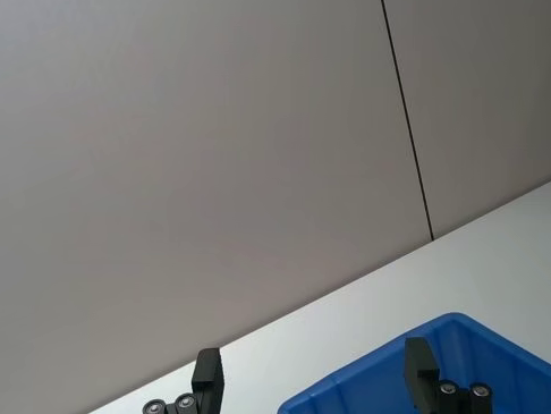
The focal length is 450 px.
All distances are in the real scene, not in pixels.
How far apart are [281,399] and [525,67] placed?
59.2 cm

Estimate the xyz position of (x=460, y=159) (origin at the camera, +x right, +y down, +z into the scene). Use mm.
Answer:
(278, -72, 661)

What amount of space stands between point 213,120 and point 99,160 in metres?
0.13

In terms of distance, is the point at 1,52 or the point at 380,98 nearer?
the point at 1,52

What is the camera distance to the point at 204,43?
50.6 cm

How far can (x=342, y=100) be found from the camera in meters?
0.58

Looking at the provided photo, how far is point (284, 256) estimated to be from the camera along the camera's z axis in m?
0.59

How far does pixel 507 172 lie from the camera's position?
696 mm

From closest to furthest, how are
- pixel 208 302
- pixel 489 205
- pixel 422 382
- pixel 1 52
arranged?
pixel 422 382, pixel 1 52, pixel 208 302, pixel 489 205

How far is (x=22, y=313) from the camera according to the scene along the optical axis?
0.49 m

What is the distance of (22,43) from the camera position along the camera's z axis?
17.54 inches

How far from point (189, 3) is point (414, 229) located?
16.90 inches

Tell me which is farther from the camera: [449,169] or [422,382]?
[449,169]

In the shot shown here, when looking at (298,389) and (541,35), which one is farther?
(541,35)

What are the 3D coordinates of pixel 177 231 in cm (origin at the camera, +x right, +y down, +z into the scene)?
(-11.6, 2.9, 53.2)

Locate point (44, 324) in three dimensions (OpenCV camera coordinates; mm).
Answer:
(-255, 130, 497)

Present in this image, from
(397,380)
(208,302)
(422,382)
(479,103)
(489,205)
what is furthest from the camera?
(489,205)

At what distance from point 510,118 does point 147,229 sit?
0.56 metres

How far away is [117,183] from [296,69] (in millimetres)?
251

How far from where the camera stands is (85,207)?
490mm

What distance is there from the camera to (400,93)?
606 mm

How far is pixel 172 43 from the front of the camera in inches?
19.47

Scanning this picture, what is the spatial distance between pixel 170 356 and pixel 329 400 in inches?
10.72
